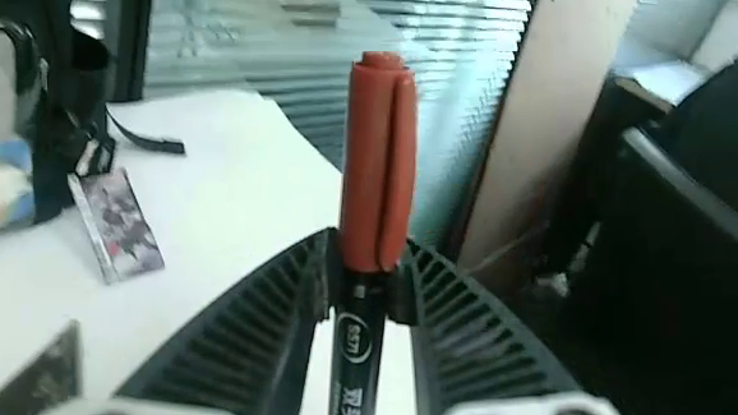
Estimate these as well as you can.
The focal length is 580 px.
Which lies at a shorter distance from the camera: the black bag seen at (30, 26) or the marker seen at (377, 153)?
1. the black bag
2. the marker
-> 2
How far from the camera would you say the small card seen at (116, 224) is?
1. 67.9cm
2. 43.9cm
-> 2
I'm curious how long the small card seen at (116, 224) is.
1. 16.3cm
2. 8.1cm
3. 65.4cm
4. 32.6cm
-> 2
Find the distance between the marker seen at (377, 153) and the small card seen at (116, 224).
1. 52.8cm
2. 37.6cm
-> 2
